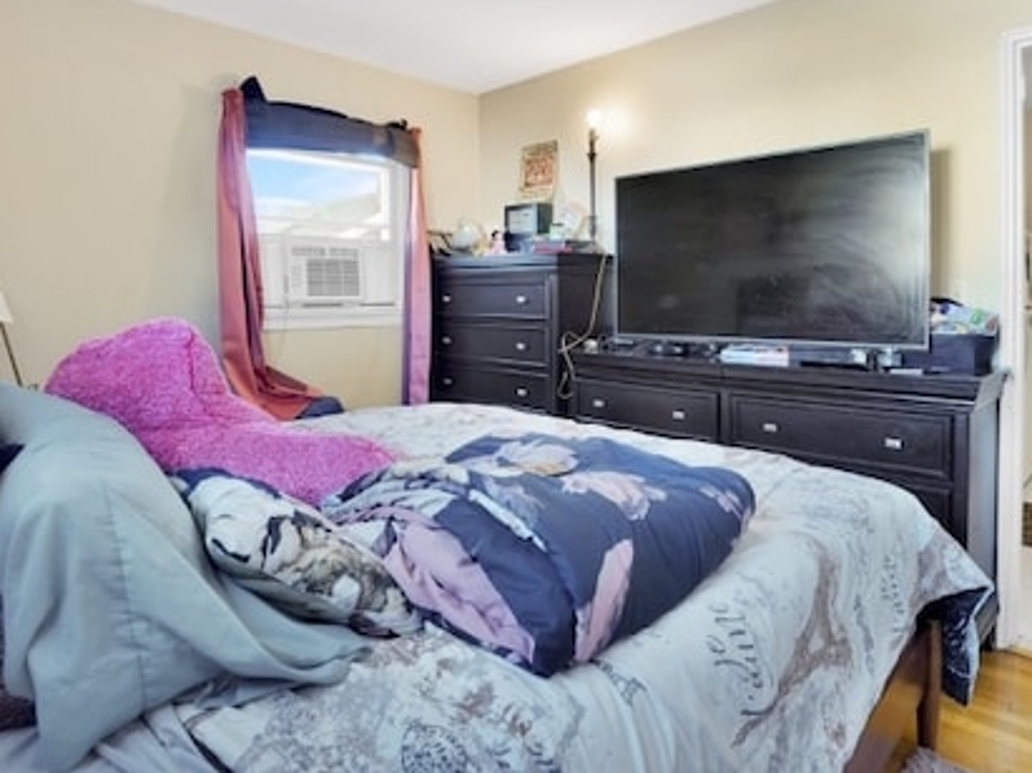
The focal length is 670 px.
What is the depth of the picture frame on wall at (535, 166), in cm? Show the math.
Opposite edges: (540, 141), (537, 201)
True size ≈ 33.4 cm
Apparent size = √((540 - 537)² + (201 - 141)²) = 60 px
Depth = focal length × true size / apparent size = 670 × 33.4 / 60 = 373.0 cm
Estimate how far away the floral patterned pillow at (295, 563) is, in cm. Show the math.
Opposite edges: (170, 480), (421, 622)
True size ≈ 35.5 cm
Apparent size = √((421 - 170)² + (622 - 480)²) = 288 px
Depth = focal length × true size / apparent size = 670 × 35.5 / 288 = 82.6 cm
